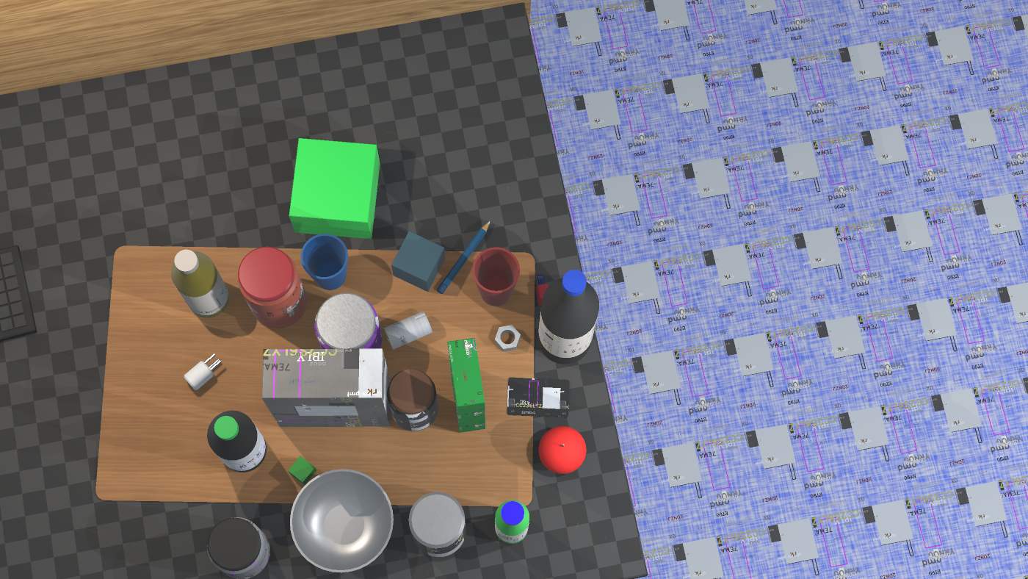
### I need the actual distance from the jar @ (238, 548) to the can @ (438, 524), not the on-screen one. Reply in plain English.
Roughly 0.27 metres.

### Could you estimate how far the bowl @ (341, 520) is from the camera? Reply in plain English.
Roughly 2.37 metres from the viewpoint.

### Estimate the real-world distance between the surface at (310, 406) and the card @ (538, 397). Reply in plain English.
My estimate is 0.34 metres.

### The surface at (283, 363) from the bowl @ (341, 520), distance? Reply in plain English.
About 0.27 metres.

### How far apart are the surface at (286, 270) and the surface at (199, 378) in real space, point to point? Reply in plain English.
I get 0.22 metres.

